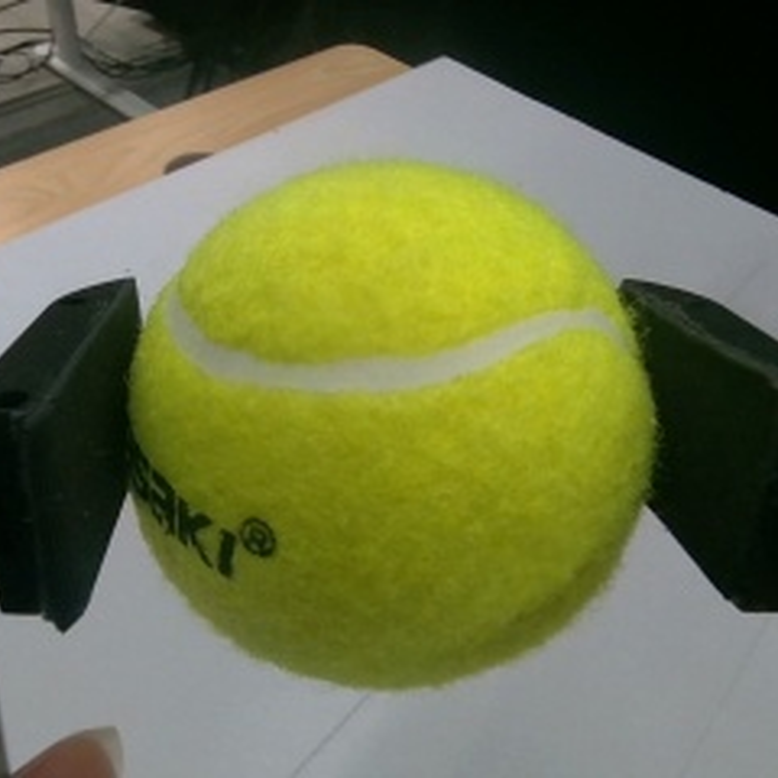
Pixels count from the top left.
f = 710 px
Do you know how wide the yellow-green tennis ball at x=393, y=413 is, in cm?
about 6.6 centimetres
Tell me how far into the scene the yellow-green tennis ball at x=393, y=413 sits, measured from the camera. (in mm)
about 76 millimetres
